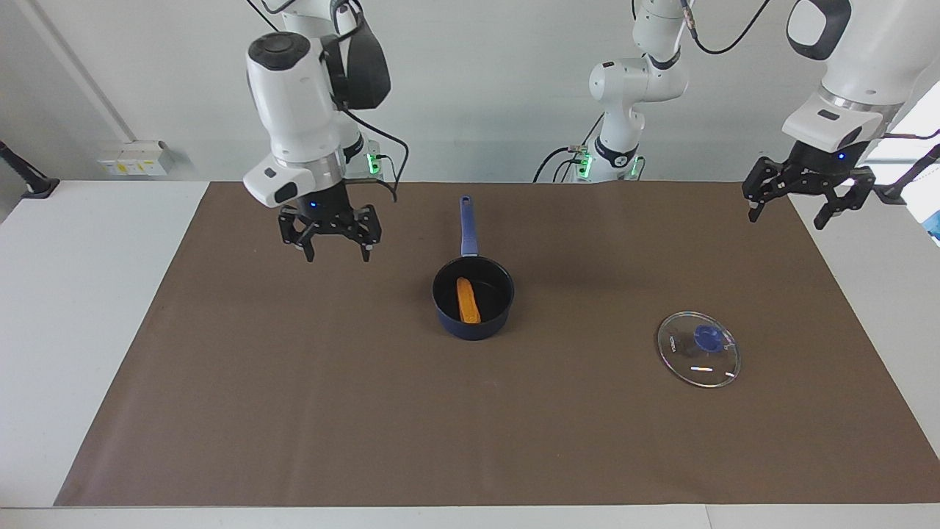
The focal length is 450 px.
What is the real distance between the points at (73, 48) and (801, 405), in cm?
235.7
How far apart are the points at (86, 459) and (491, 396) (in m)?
0.74
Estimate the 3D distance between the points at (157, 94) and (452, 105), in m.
1.11
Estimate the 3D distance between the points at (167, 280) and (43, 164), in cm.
155.4
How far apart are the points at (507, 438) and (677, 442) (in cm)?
31.8
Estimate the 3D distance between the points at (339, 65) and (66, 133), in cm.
193.2
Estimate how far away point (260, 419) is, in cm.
85.9
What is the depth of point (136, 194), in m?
1.20
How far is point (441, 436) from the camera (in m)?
0.84
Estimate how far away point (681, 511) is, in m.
0.77
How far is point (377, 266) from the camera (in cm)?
107.6
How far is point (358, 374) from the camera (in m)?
0.92
